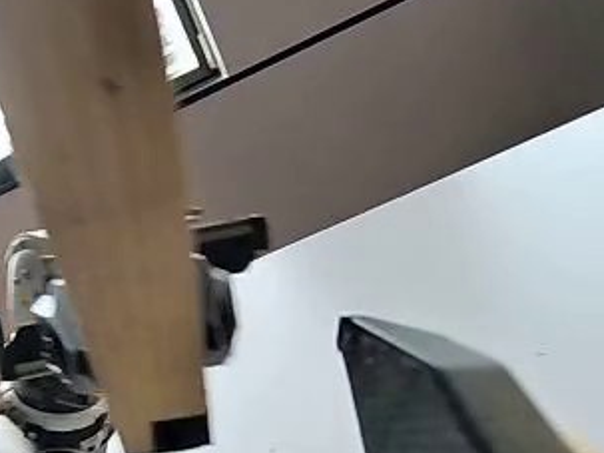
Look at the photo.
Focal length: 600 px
<question>I'd like the distance from the camera to pixel <591, 198>.</question>
<answer>Roughly 71.2 cm</answer>
<question>For the leg near <88, 222> and pixel <593, 260>, which is farther from the camera?</question>
<answer>Pixel <593, 260></answer>
<question>Estimate how far from the lens pixel <134, 356> is.</question>
<answer>Roughly 12.8 cm</answer>
<question>how far away is pixel <551, 204> from the camera in this shot</question>
<answer>Roughly 73.4 cm</answer>
<question>please estimate depth for pixel <82, 300></question>
<answer>Roughly 11.9 cm</answer>
